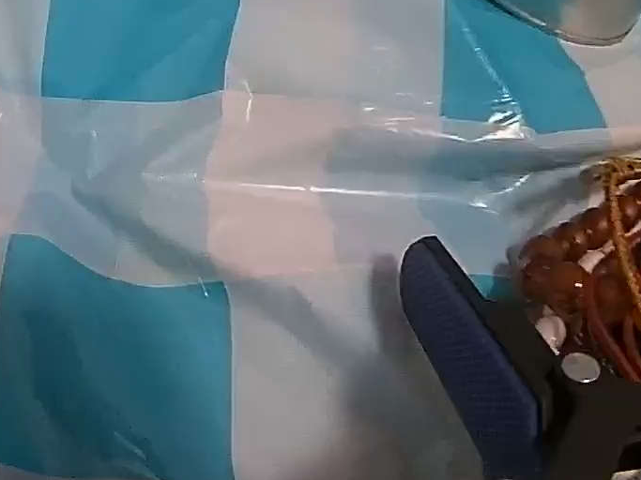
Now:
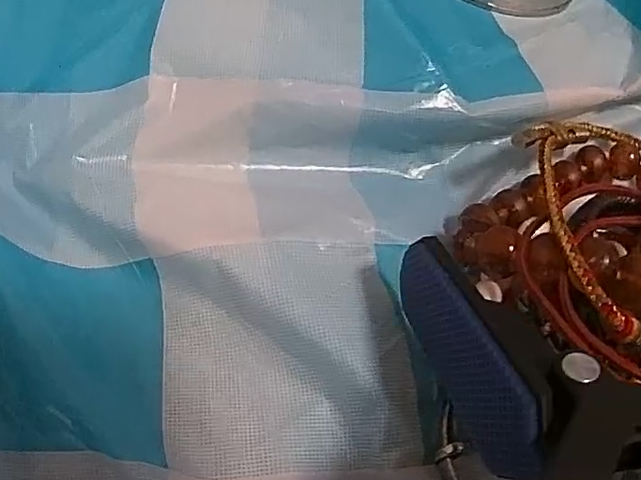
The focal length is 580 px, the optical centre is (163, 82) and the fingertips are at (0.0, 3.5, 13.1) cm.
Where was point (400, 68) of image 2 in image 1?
[476, 97]
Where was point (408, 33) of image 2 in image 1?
[484, 59]
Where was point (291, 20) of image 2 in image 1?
[372, 40]
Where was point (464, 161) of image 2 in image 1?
[527, 190]
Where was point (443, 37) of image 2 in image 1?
[515, 64]
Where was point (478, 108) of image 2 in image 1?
[548, 140]
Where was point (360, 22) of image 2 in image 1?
[440, 47]
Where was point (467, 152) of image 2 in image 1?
[530, 181]
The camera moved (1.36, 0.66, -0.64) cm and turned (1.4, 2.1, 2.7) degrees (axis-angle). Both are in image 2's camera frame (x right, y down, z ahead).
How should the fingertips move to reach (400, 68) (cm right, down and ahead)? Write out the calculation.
In image 1: (476, 97)
Lens distortion: too large to triangulate
Estimated depth ≈ 14.4 cm
Right of the camera ≈ 6.3 cm
Down from the camera ≈ -0.4 cm
Offset = (right, down, depth) - fingertips = (6.3, -0.4, 14.4) - (0.0, 3.5, 13.1) = (6.3, -3.9, 1.3) cm
Between the fingers? no
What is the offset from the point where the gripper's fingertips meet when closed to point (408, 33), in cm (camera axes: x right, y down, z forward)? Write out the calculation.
In image 1: (484, 59)
Lens distortion: too large to triangulate
Estimated depth ≈ 14.7 cm
Right of the camera ≈ 6.7 cm
Down from the camera ≈ -1.3 cm
Offset = (right, down, depth) - fingertips = (6.7, -1.3, 14.7) - (0.0, 3.5, 13.1) = (6.7, -4.8, 1.6) cm
Between the fingers? no
